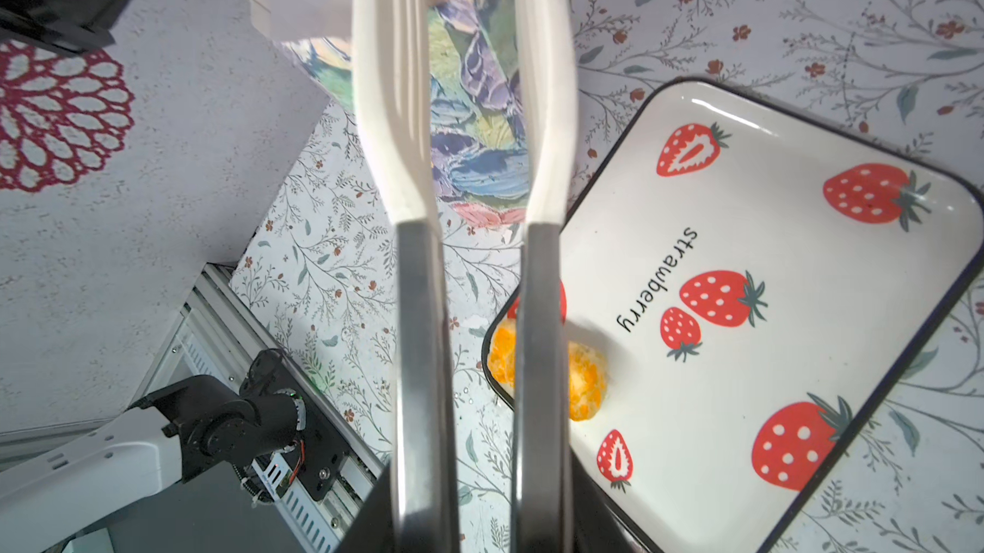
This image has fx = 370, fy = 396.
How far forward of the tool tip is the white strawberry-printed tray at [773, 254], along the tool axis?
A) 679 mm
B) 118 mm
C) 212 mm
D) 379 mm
C)
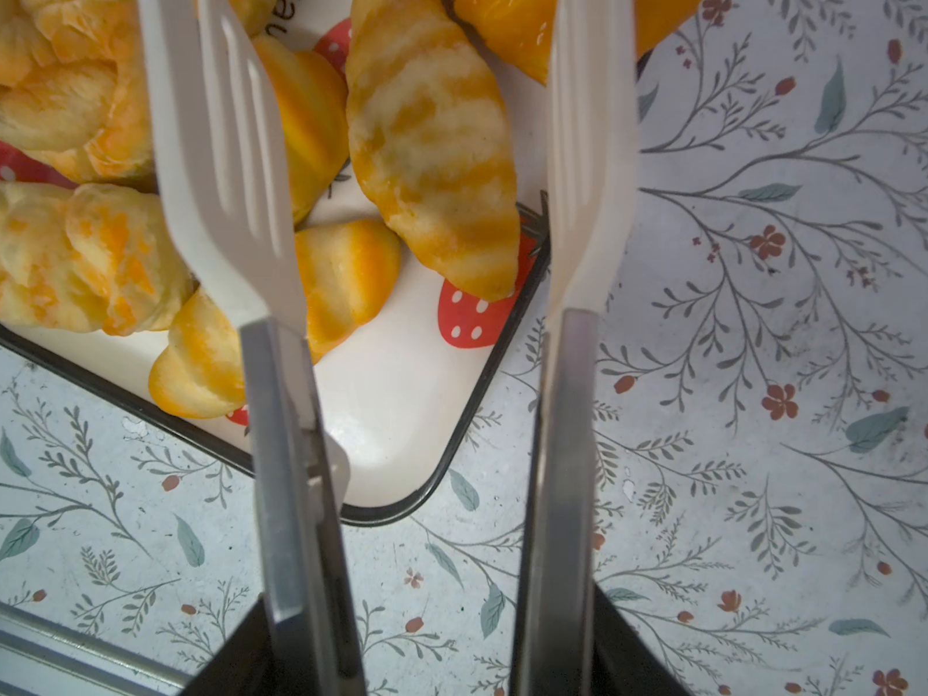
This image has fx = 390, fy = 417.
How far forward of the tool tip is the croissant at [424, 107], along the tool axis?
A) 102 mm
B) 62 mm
A)
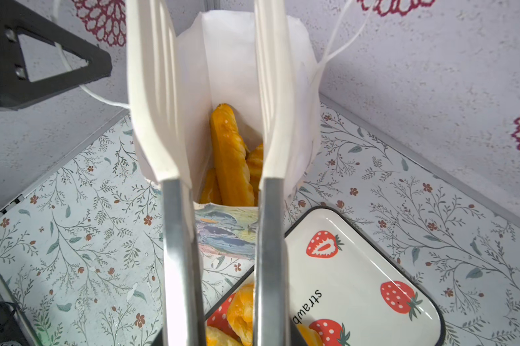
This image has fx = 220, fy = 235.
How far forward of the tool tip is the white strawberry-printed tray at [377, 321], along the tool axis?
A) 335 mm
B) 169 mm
B)
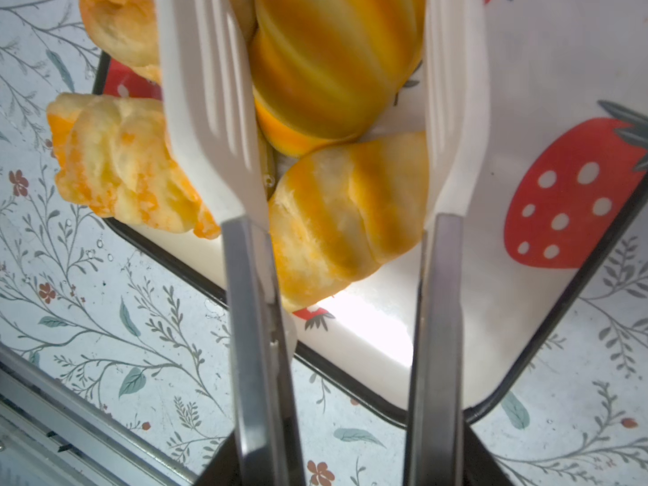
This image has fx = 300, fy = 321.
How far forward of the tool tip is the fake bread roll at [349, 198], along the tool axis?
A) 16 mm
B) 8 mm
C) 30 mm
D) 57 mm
D)
